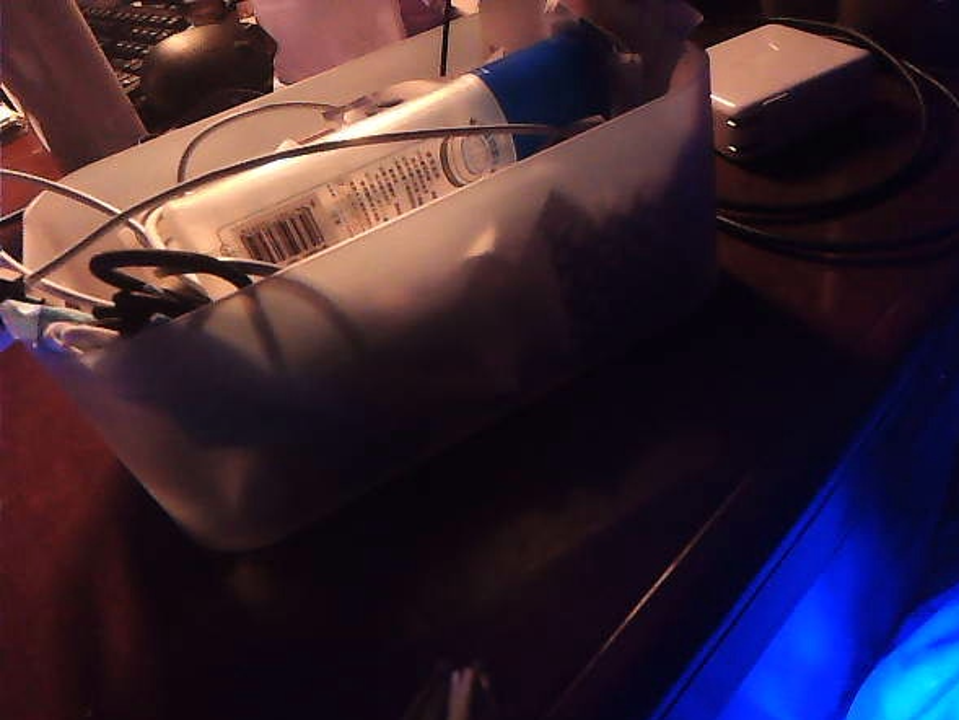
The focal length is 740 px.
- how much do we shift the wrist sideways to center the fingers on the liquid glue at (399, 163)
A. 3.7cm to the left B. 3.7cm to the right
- A.
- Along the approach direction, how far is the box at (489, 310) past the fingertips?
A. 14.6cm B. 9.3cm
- A.
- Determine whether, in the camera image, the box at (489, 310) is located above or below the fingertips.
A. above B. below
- A.
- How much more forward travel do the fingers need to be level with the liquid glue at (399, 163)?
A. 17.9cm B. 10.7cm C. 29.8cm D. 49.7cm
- A.
